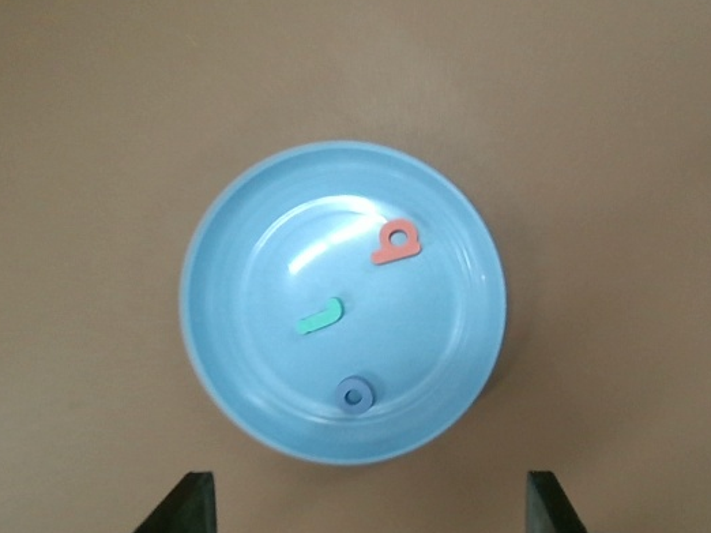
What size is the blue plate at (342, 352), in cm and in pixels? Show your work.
Real span ~ 19.9 cm
Edges: (180, 303), (504, 303)
Apparent span = 504 - 180 = 324 px
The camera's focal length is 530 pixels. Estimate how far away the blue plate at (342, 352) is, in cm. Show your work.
Distance from the camera = focal length * real span / apparent span = 530 * 19.9 / 324 = 32.6 cm
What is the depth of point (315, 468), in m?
0.35
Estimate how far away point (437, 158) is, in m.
0.34
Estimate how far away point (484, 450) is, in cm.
35.3
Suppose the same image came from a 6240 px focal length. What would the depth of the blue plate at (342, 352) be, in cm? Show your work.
Distance from the camera = focal length * real span / apparent span = 6240 * 19.9 / 324 = 383.3 cm
